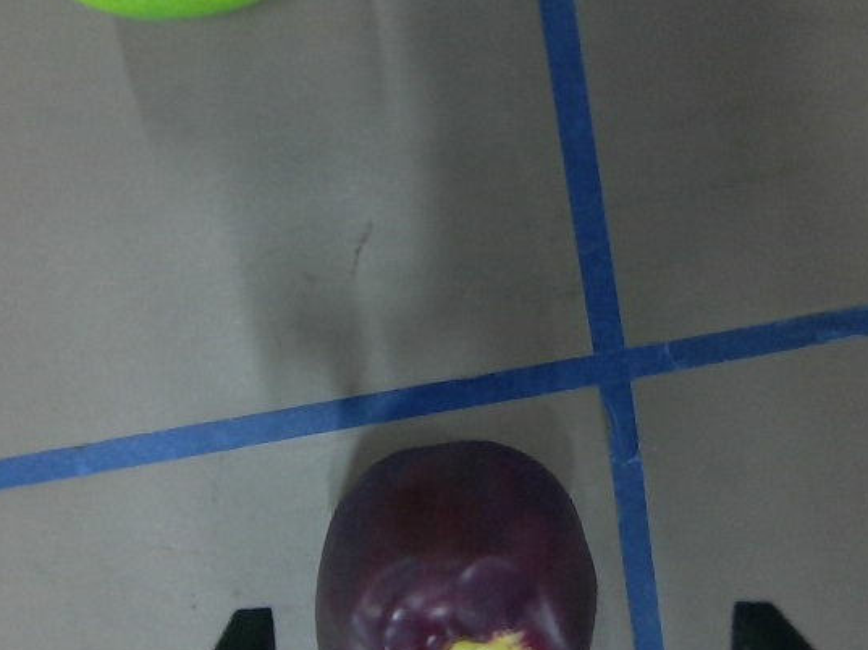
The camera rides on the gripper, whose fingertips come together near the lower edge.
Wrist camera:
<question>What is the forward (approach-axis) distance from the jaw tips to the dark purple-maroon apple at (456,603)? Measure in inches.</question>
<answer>0.3 inches from the fingertips.</answer>
